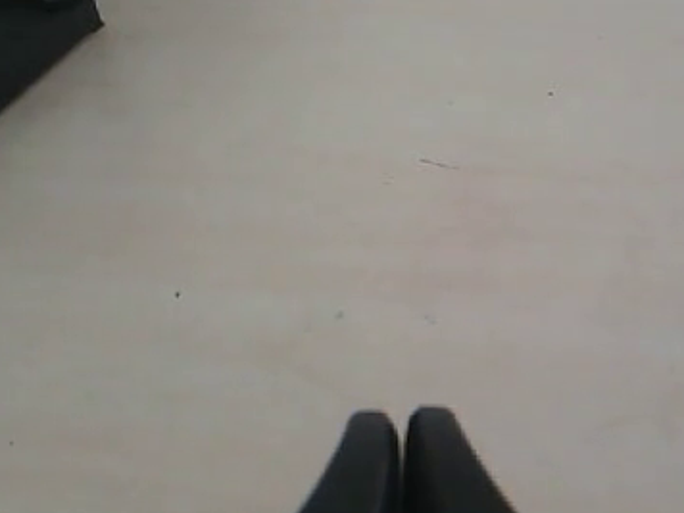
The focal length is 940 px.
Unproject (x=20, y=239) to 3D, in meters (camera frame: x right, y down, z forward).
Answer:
(-0.157, -0.009, 0.480)

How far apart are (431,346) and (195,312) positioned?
0.350 feet

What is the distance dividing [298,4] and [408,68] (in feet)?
0.443

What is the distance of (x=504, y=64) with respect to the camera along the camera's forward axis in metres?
0.560

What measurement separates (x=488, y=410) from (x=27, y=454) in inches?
6.75

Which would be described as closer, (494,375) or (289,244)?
(494,375)

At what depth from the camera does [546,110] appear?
0.511 meters

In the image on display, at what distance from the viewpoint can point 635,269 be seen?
397mm

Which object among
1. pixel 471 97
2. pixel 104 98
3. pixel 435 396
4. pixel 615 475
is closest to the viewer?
pixel 615 475

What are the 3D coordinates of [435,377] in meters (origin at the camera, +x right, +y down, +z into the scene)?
(0.036, 0.047, 0.364)

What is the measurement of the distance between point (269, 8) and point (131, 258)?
0.285 m

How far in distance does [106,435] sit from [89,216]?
0.156 meters

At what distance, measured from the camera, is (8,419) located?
381mm

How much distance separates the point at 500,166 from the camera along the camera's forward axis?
47.4 cm

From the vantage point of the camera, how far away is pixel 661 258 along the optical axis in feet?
1.313

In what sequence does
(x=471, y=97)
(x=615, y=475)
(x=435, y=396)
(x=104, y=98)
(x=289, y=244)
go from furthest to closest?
(x=104, y=98)
(x=471, y=97)
(x=289, y=244)
(x=435, y=396)
(x=615, y=475)

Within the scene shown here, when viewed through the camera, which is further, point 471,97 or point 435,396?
point 471,97

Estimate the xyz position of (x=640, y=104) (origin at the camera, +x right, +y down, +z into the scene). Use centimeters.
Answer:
(16.2, -8.2, 50.3)

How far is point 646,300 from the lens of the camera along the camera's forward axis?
0.381m

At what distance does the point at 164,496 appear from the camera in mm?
339

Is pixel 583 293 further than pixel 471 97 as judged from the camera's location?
No

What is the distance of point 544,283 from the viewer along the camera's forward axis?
399 mm

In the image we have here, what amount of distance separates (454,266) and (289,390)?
0.096m
